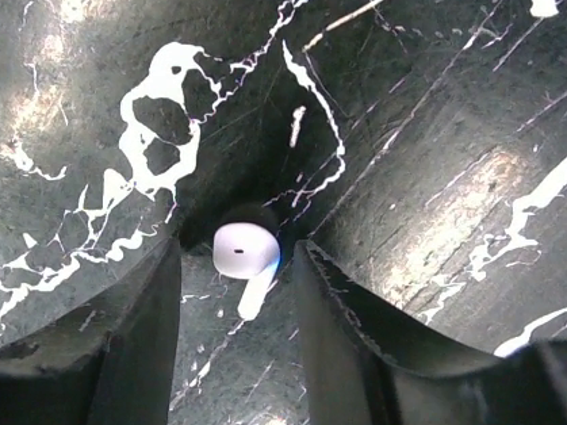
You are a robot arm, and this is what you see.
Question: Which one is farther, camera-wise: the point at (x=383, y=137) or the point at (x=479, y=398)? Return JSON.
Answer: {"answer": "point at (x=383, y=137)"}

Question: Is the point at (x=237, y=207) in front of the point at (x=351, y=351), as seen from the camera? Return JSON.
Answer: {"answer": false}

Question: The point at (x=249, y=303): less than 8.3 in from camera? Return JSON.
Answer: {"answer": true}

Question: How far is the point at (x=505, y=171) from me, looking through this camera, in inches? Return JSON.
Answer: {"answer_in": 5.7}

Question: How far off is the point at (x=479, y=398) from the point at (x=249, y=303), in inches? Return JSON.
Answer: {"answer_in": 4.9}

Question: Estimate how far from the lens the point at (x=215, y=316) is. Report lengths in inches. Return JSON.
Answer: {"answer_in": 6.4}

